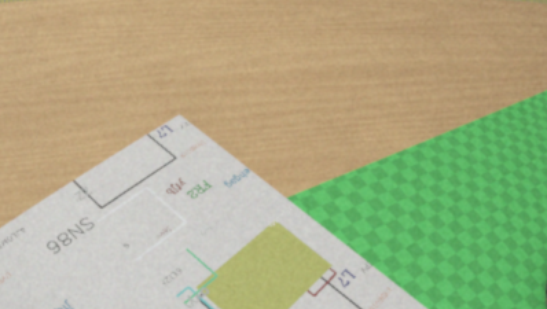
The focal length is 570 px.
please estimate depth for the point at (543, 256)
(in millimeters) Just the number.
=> 322
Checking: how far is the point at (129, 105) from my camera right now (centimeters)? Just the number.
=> 34.0
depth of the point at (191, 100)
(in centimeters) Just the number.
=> 35.3
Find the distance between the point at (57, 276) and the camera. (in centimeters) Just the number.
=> 25.1
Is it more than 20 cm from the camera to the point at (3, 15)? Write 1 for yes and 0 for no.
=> 1
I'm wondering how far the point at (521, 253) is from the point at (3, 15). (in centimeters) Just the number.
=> 38.7
